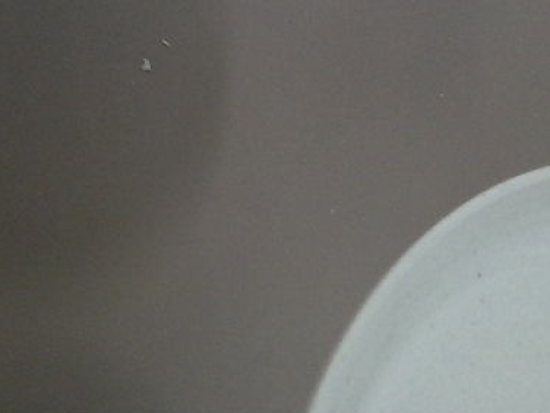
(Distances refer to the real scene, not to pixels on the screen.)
| range the spot at pixel <360, 110> to the spot at pixel <73, 177> | 17.1 cm |
| sensor-to-spot at pixel <73, 177> distance | 33.7 cm |
| line length the spot at pixel <233, 69> to the spot at pixel <21, 393> | 20.2 cm |
| 3D distance between the spot at pixel <168, 278> and the spot at pixel <280, 25> | 15.2 cm |
| distance camera to the spot at pixel <21, 393> | 33.5 cm |
| camera range to the spot at pixel <168, 278> | 36.4 cm |
